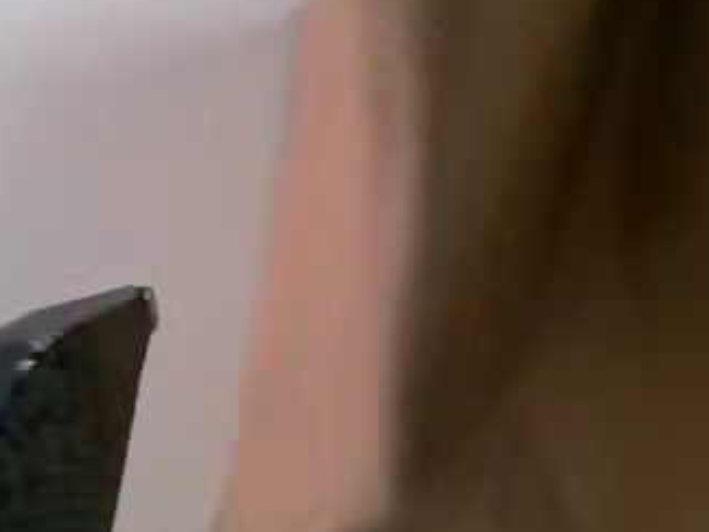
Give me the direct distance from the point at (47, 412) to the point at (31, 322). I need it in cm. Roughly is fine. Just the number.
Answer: 1
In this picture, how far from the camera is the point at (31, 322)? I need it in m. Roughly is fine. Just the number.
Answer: 0.08
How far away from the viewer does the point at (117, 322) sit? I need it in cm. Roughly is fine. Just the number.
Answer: 9
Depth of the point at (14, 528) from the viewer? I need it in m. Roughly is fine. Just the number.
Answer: 0.07
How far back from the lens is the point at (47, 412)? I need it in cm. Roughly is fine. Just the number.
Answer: 7
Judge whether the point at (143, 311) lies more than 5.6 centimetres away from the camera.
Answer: Yes
